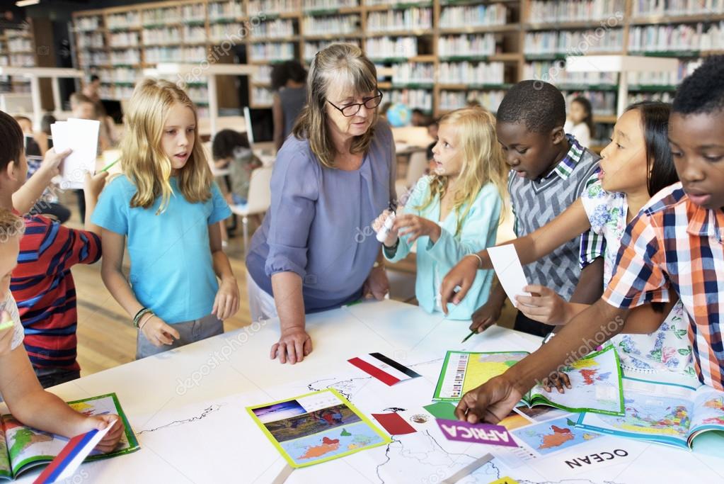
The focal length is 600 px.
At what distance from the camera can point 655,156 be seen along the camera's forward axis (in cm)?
126

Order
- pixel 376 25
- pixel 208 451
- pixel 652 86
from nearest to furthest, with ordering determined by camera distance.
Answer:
pixel 208 451 < pixel 652 86 < pixel 376 25

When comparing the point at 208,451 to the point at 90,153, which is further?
the point at 90,153

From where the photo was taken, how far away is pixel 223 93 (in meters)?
10.1

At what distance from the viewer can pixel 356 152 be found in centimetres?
165

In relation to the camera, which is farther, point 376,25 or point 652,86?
point 376,25

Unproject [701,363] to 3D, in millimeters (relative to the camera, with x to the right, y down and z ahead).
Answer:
(677, 243, 1199)

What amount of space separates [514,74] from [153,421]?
22.1ft

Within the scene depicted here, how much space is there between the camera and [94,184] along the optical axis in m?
1.58

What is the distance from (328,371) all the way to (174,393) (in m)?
0.34

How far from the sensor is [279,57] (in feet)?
30.1

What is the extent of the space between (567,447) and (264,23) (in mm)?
9158

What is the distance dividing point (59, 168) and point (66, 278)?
0.93 ft

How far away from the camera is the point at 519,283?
4.03 feet

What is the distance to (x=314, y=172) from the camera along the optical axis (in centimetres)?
155

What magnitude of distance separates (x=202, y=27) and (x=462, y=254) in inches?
376

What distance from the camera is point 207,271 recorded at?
1734 millimetres

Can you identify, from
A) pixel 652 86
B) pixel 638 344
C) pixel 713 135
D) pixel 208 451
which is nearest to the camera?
pixel 713 135

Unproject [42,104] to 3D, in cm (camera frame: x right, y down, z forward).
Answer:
(-627, -270, 1182)

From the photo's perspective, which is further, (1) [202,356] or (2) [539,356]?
(1) [202,356]

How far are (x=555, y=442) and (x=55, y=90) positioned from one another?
715cm

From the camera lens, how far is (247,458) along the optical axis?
3.47 feet

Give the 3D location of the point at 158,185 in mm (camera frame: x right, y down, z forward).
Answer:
(-543, -151, 1604)
